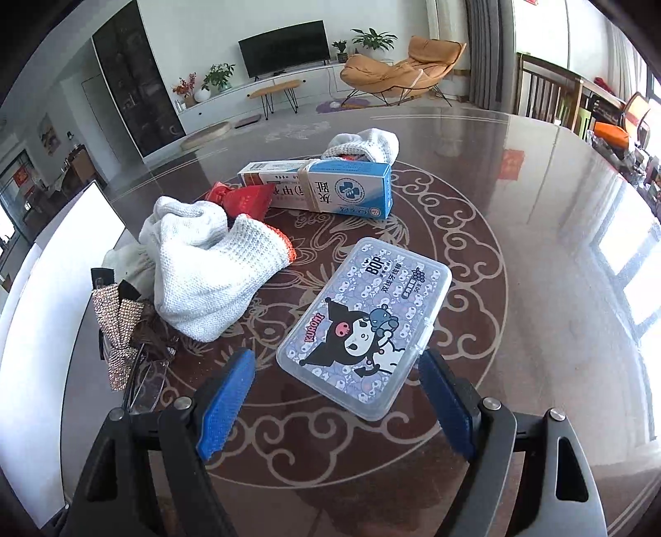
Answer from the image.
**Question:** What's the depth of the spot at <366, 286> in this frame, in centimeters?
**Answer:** I'd say 13.1 centimeters.

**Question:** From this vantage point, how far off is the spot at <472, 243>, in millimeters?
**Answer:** It's about 177 millimeters away.

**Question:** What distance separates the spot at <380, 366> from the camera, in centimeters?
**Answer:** Depth: 10.9 centimeters.

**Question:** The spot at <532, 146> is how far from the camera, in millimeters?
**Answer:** It's 271 millimeters away.

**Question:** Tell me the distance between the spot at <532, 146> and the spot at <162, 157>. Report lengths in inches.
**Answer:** Just about 136.0 inches.

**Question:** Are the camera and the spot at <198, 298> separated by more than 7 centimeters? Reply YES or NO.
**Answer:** YES.

